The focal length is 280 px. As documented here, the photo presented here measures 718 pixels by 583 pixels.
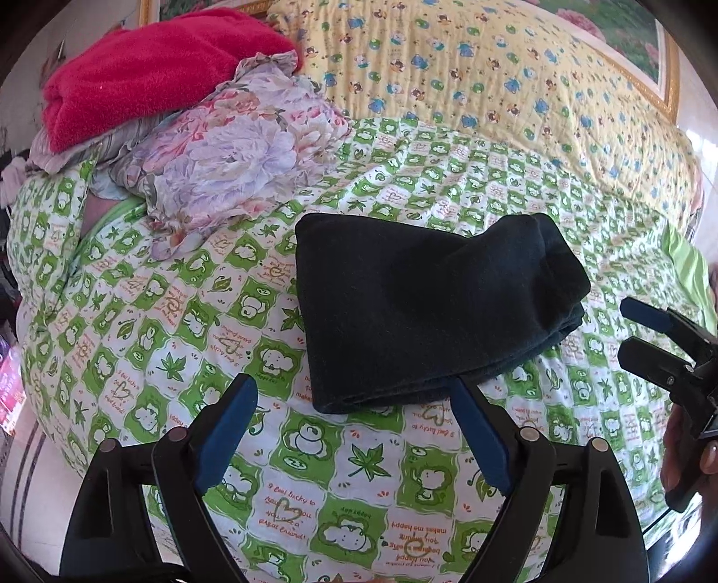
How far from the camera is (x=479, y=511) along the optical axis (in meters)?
0.125

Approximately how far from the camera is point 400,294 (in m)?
0.175

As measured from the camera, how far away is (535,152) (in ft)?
1.488

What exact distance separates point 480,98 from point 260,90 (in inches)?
17.10

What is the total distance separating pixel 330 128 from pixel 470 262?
0.401 metres

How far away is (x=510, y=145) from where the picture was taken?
46.9 cm

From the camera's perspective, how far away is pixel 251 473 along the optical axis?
0.139m

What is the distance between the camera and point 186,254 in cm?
25.8

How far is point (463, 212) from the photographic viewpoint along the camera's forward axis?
1.190 feet

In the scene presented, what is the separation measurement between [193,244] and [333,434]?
0.804 ft

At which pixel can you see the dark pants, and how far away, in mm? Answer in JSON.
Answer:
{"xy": [426, 310], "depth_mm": 170}

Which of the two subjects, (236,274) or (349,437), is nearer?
(349,437)

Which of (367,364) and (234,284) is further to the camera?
(234,284)

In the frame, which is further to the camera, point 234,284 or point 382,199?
point 382,199

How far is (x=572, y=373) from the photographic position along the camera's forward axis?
7.79 inches

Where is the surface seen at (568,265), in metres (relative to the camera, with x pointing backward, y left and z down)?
(-0.190, -0.191, -0.031)

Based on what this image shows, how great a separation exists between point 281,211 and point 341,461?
11.34 inches

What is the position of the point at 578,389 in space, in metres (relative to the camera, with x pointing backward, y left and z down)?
(-0.186, -0.212, 0.084)
